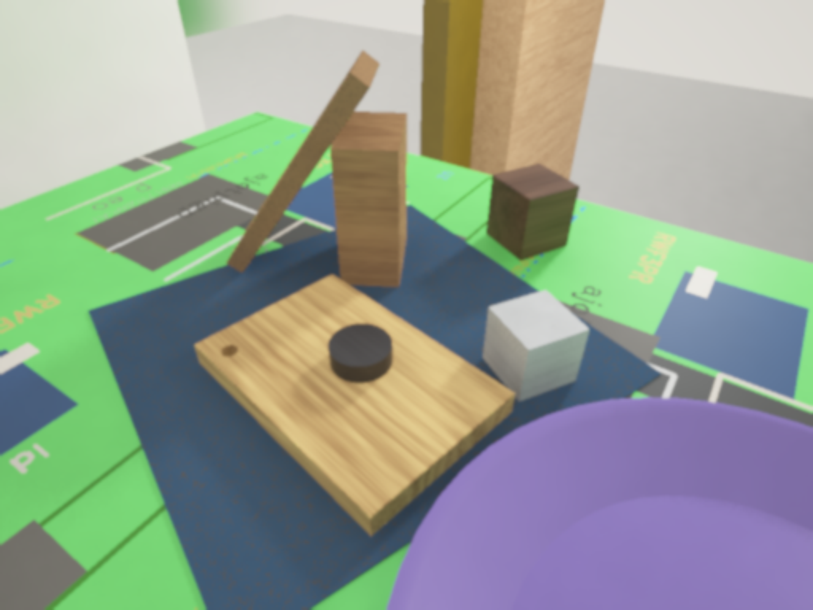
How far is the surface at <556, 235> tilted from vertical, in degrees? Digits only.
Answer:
0
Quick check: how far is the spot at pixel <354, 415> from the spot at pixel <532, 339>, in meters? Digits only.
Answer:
0.100
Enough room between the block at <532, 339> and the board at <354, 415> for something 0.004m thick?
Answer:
yes
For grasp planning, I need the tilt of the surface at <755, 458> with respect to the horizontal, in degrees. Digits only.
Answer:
27
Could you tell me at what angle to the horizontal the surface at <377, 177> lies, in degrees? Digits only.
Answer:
90
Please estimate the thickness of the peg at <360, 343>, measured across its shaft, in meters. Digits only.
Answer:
0.035
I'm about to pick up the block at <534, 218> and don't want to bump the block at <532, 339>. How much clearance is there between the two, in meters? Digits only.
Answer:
0.090
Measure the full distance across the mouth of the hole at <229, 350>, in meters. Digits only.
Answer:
0.010
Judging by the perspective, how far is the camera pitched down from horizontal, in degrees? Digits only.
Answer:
38
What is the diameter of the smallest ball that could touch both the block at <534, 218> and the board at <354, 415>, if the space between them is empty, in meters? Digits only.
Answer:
0.125
